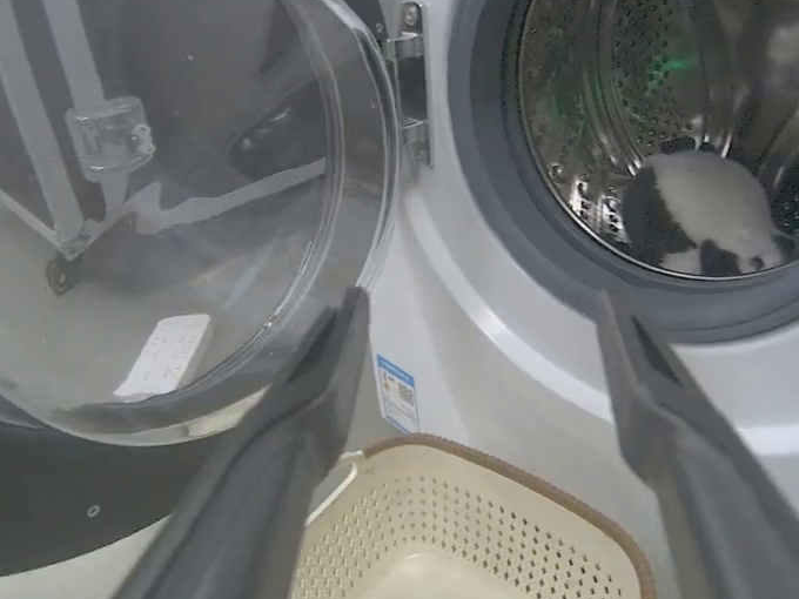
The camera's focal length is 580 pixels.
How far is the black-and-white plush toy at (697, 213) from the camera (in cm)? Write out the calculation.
Real size ≈ 14.8 cm
Opposite edges: (623, 213), (770, 213)
Size in the image = 770 - 623 = 147 px
Distance = focal length × real size / size in the image = 580 × 14.8 / 147 = 58.4 cm
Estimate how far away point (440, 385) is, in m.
0.644
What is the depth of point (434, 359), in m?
0.631
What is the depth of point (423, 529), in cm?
62.0
